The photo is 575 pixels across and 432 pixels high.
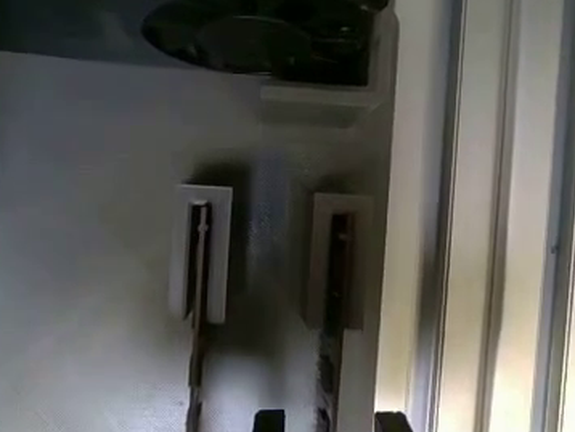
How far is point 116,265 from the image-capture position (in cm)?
18.0

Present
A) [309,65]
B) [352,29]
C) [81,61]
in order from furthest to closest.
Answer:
1. [81,61]
2. [309,65]
3. [352,29]

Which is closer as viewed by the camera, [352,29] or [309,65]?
[352,29]

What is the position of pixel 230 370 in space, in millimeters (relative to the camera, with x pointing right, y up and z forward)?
(-17, -45, 183)

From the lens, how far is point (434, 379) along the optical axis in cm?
19.2

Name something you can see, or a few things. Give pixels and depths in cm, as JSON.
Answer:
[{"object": "ram", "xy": [334, 265], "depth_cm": 18.4}, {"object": "grey holder", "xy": [220, 256], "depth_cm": 17.5}]

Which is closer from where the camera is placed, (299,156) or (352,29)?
(352,29)

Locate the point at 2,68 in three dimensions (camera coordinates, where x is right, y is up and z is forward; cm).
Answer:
(-8.0, 4.1, 17.7)

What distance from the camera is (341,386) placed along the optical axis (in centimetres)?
19.1

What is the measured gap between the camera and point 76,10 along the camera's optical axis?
12.8cm

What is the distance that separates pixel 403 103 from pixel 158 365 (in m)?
0.105

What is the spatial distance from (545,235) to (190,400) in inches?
4.61

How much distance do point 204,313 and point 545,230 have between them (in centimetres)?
10.6

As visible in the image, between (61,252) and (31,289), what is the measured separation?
0.014 meters

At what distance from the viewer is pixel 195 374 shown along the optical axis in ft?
0.580

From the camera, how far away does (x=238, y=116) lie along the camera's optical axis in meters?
0.182

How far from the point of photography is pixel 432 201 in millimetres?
191

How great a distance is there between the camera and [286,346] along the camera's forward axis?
0.185m
